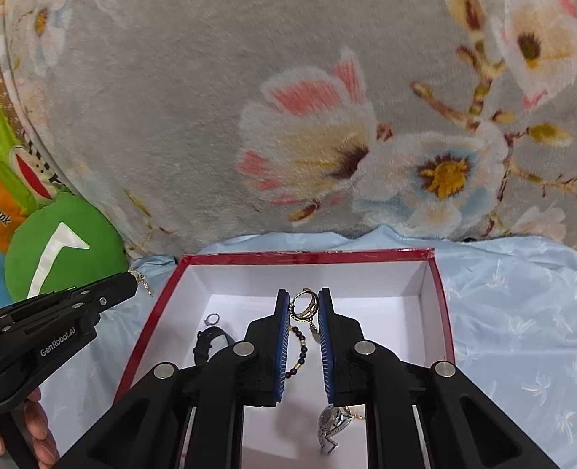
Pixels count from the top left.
Comparing the surface at (365, 13) with the surface at (418, 249), the nearer to the camera is the surface at (365, 13).
The camera is separated from the surface at (330, 70) by twenty-one centimetres.
Along the optical axis, the surface at (262, 90) is offset behind the surface at (360, 35) by six centimetres.
Of the surface at (229, 226) and the surface at (113, 254), the one sitting further away is the surface at (113, 254).
Straight-line distance, the surface at (330, 70) to the surface at (360, 35): five centimetres.
